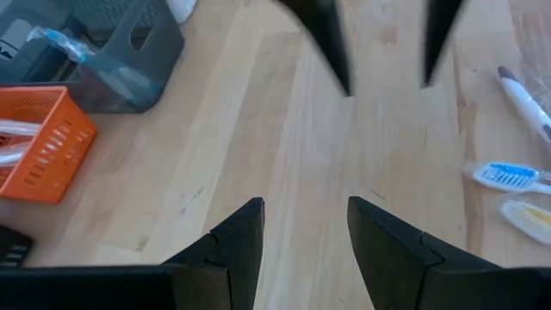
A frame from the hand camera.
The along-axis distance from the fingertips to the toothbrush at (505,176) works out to 6.8 cm.
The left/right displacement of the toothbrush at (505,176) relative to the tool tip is 13.7 cm right.
